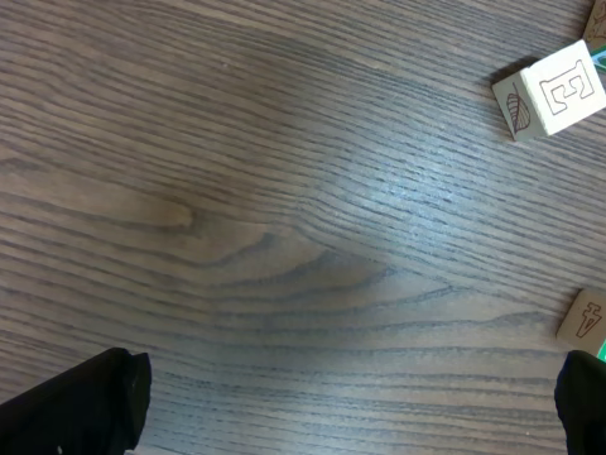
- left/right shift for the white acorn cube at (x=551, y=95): Right 9.1 centimeters
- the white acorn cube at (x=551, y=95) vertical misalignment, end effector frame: Up 4.7 centimeters
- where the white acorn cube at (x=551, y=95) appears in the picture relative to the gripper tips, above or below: Above
